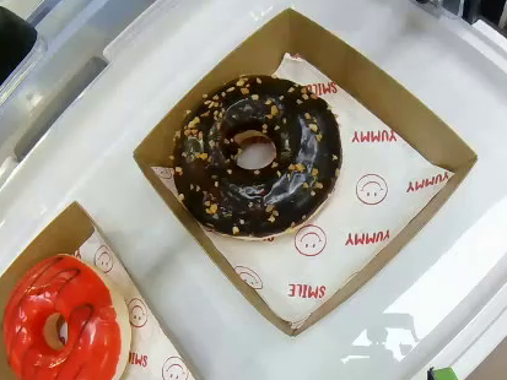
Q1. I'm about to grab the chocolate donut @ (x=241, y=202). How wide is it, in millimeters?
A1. For the chocolate donut @ (x=241, y=202), the width is 90 millimetres.

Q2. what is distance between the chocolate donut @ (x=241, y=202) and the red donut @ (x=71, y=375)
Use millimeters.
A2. A straight line from the chocolate donut @ (x=241, y=202) to the red donut @ (x=71, y=375) would be 139 millimetres long.

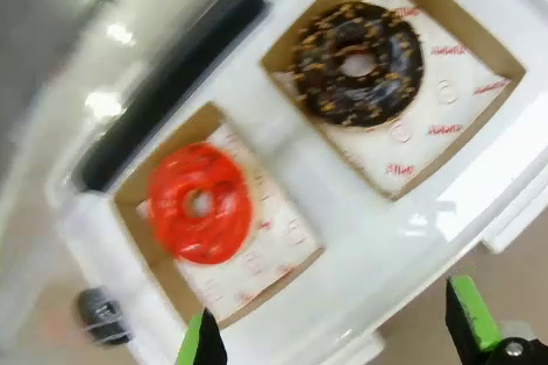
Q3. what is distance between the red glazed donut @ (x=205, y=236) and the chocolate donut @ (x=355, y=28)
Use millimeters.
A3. A straight line from the red glazed donut @ (x=205, y=236) to the chocolate donut @ (x=355, y=28) would be 184 millimetres long.

